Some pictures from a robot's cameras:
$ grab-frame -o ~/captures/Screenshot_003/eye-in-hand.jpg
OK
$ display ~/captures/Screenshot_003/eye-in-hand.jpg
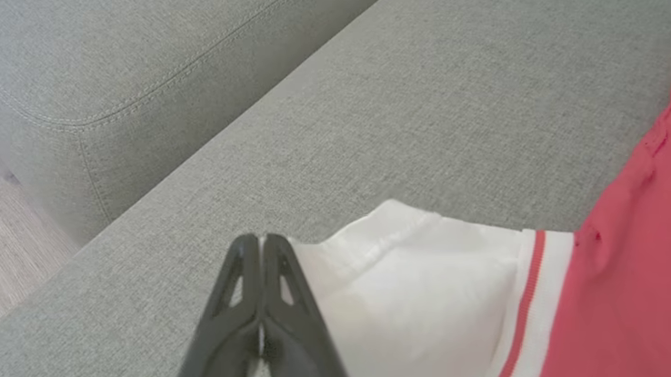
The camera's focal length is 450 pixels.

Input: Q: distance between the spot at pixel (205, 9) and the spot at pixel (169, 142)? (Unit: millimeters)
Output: ~126 mm
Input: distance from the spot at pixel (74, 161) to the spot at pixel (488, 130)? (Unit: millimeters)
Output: About 306 mm apart.
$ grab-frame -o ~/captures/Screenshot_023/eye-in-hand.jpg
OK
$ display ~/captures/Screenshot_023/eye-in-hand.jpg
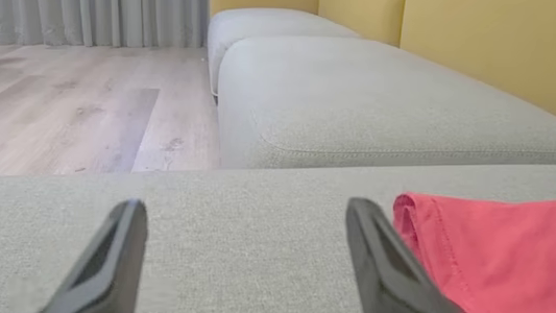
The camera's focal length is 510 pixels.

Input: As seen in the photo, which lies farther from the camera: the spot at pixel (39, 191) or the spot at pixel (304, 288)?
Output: The spot at pixel (39, 191) is farther.
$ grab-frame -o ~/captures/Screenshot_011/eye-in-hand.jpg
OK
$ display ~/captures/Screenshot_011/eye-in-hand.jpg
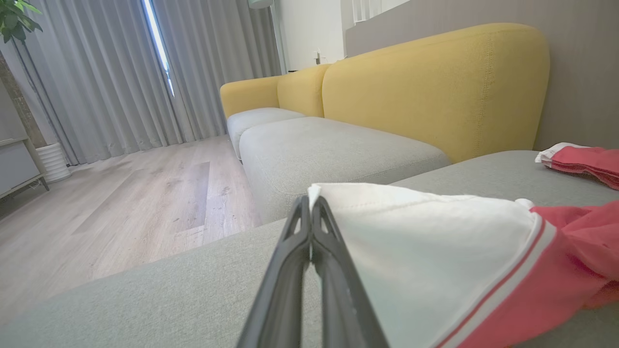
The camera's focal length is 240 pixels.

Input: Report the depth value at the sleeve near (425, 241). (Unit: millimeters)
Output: Estimated at 114 mm.
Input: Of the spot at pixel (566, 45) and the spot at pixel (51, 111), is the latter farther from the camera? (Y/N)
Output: Y
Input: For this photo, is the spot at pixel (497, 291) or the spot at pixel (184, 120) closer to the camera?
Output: Going with the spot at pixel (497, 291).
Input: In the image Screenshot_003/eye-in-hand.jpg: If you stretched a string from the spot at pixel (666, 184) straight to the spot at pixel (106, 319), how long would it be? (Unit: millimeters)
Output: I get 263 mm.
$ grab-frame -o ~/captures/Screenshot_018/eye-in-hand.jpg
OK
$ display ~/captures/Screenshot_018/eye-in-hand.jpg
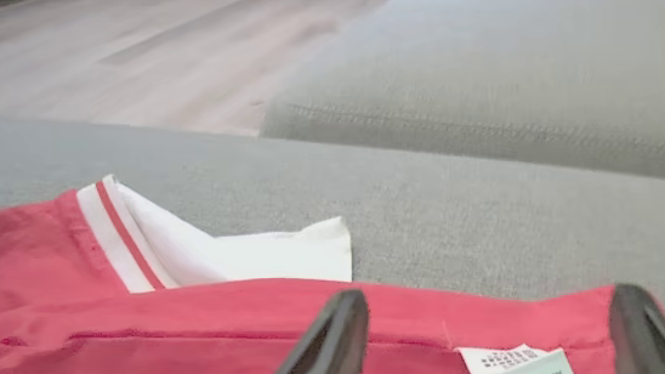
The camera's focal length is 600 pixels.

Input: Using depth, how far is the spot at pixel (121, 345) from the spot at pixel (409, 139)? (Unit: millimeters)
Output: About 385 mm apart.
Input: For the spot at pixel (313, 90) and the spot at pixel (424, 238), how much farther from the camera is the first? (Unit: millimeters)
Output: It's 326 mm deeper.
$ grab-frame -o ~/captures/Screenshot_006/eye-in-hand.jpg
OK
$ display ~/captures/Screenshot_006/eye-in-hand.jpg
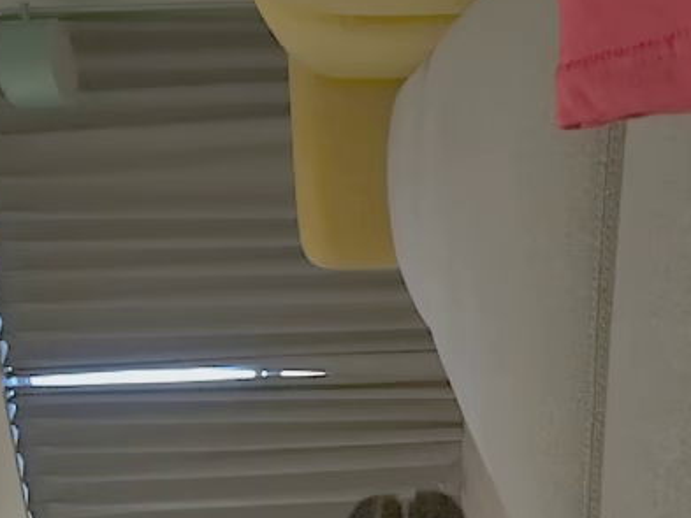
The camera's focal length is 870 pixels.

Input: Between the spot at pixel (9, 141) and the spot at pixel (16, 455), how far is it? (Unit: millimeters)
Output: 1313 mm or so.
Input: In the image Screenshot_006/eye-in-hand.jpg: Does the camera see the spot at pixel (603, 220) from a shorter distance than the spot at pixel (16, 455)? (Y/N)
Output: Y
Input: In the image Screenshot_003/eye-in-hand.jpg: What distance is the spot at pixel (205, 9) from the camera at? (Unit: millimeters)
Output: 389 mm or so.
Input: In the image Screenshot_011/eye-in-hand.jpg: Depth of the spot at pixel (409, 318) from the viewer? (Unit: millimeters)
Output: The camera is 117 mm from the spot at pixel (409, 318).
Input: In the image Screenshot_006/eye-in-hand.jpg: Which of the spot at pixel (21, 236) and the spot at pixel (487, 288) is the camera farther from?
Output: The spot at pixel (21, 236) is further away.
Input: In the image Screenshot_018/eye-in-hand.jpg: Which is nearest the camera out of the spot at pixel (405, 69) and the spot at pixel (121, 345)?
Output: The nearer one is the spot at pixel (121, 345).
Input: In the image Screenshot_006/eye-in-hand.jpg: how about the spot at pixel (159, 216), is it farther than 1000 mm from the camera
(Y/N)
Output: Y
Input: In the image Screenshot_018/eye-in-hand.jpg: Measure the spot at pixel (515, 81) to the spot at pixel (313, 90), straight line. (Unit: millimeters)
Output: Looks like 195 mm.
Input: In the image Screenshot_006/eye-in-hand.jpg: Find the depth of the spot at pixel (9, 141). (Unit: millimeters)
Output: Its depth is about 3666 mm.
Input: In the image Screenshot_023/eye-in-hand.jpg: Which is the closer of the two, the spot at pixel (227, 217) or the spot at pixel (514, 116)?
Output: That would be the spot at pixel (227, 217).
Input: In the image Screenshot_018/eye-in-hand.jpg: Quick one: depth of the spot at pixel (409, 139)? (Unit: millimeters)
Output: It's 556 mm away.
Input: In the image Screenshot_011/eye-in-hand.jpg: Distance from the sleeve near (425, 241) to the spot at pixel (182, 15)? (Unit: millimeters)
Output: Somewhere around 3698 mm.
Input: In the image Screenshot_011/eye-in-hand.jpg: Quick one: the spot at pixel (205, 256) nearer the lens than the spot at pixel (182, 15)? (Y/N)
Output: Y
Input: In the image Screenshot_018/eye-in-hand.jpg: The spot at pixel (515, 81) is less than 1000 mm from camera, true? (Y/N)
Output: Y
